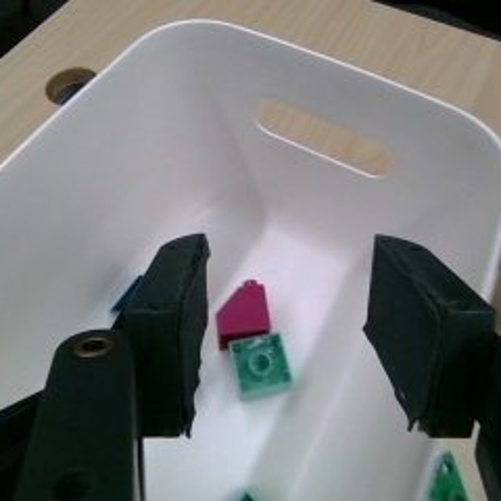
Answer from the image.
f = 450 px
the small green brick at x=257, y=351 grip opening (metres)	0.029
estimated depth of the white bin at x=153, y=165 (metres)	0.270
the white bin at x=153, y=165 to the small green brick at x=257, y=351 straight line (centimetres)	12.6
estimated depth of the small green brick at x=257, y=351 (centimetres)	26.5
